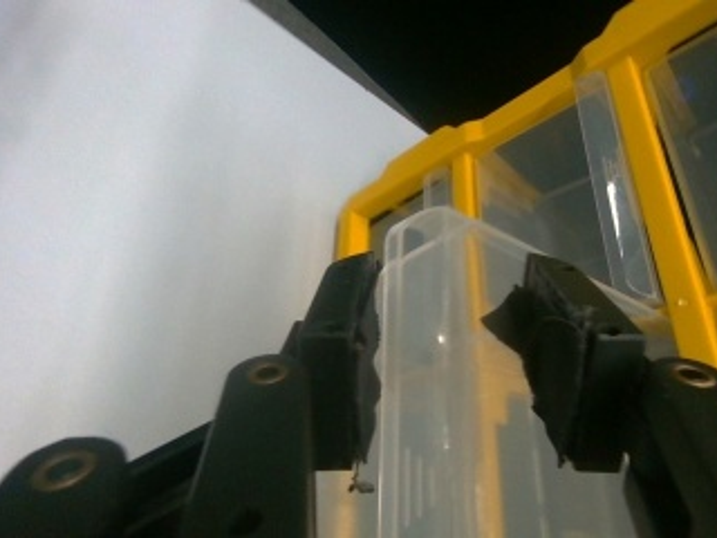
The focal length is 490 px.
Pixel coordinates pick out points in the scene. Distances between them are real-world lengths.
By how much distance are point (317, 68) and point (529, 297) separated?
350 millimetres

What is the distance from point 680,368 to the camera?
0.068m

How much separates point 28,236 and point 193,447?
0.679 ft

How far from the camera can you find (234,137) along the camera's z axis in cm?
32.4

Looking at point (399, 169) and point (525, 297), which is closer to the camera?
point (525, 297)

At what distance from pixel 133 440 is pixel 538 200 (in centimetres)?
22.4

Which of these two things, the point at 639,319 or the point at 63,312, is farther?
the point at 63,312

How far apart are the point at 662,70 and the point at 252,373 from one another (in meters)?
0.225

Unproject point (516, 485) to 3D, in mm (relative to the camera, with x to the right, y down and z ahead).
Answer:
(67, 91, 199)

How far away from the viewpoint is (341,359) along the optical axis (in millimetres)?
78

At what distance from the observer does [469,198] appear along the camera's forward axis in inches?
10.40

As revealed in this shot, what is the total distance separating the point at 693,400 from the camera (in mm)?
61

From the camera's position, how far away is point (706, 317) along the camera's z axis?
15.5 cm

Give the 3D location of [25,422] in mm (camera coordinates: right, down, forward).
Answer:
(-135, 63, 210)

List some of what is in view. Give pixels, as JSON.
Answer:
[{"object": "clear drawer", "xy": [453, 379]}]

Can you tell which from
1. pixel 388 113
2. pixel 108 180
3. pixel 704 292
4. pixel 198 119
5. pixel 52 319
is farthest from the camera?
pixel 388 113

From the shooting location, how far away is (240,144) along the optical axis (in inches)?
12.83

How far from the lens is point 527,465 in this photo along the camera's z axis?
0.204 meters
